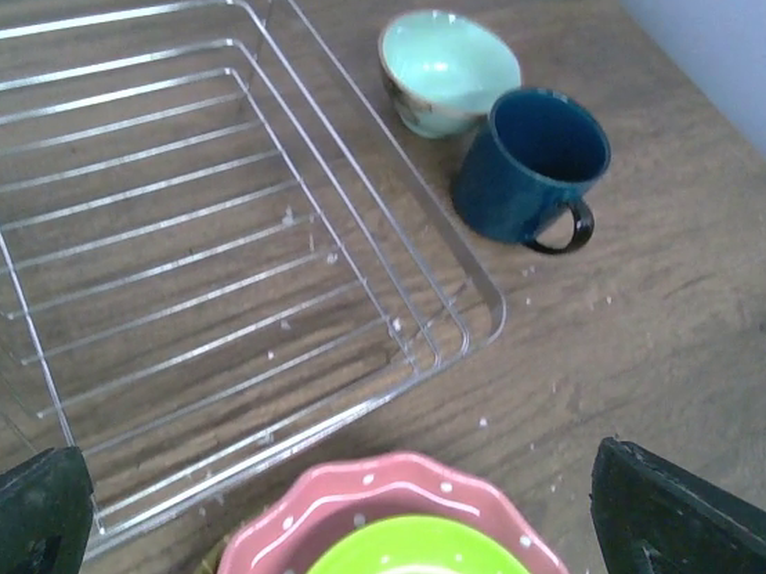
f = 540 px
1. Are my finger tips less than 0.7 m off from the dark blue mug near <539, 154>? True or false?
True
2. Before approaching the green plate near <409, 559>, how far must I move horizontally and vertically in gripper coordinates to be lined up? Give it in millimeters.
Right: 34 mm / down: 160 mm
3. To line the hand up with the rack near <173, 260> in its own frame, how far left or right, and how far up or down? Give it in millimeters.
Left: 112 mm / down: 71 mm
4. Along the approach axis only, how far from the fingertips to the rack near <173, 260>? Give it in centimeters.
26.6 cm
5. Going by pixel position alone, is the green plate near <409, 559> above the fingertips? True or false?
False
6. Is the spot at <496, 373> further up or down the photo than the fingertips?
Up
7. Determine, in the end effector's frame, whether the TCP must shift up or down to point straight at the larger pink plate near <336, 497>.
Down
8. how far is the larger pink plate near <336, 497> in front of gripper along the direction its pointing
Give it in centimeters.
13.4 cm
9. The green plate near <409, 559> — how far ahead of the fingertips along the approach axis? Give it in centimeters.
10.8 cm
